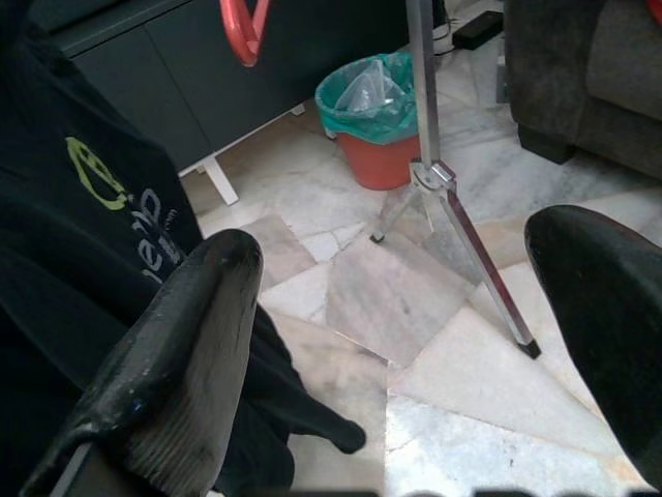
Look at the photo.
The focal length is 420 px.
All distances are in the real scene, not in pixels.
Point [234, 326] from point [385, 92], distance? 978 mm.
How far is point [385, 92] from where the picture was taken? 977 mm.
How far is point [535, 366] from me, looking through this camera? 724 mm.
